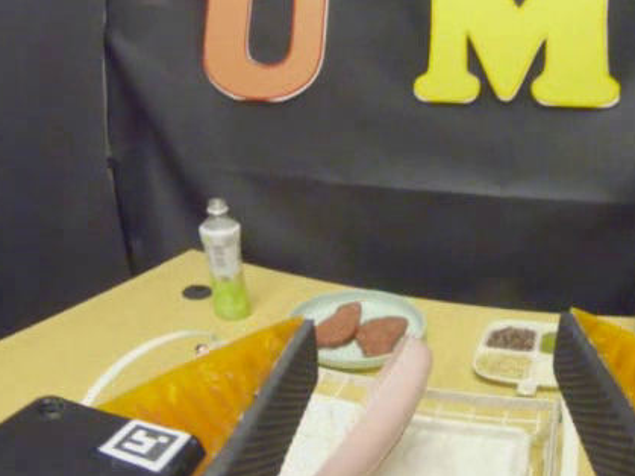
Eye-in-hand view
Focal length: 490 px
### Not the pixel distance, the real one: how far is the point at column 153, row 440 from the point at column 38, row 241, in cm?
103.1 cm.

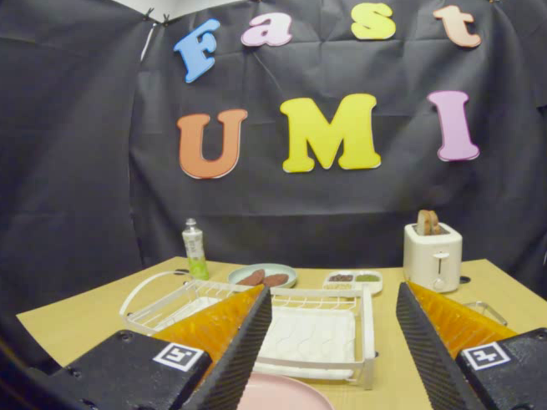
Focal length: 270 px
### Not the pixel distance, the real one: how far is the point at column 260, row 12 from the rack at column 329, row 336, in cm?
136.5 cm.

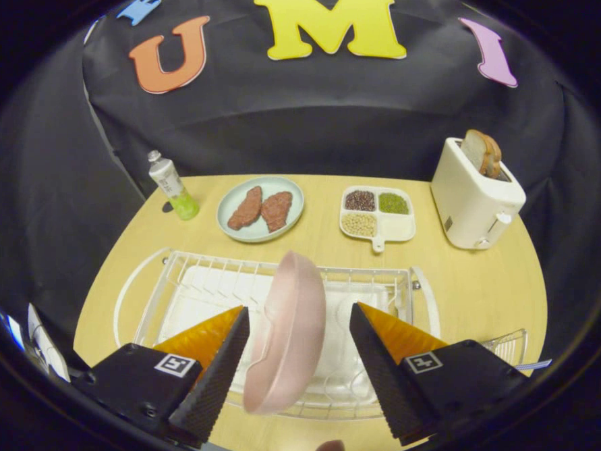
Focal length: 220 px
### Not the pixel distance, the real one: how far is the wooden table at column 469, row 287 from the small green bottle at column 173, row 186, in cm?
64.3 cm.

